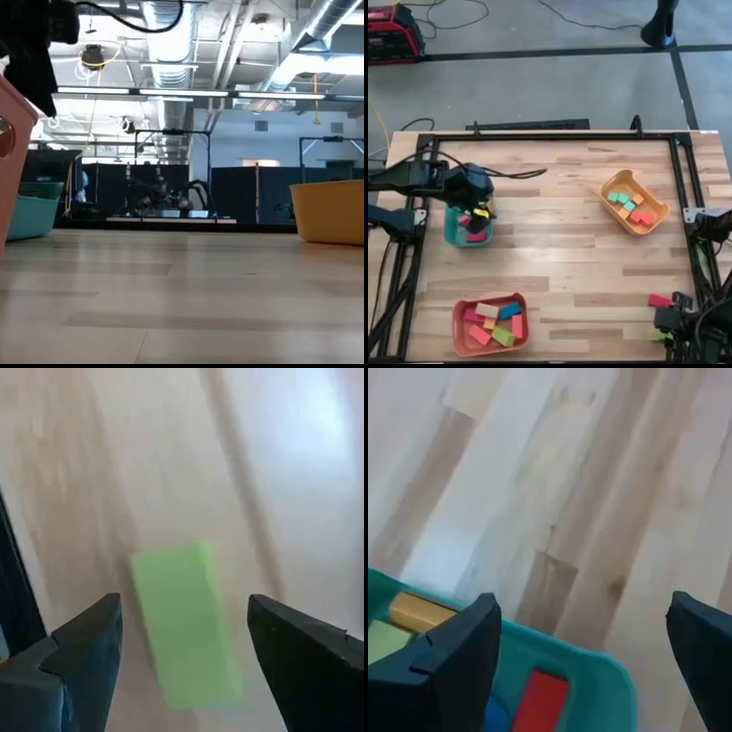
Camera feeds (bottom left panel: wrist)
Gripper pointing at the green bar block at (185, 624) with under 30 mm of offset from its axis? Yes or no? Yes
How far back from the lens is the green bar block at (185, 624), in mm? Just the number. 125
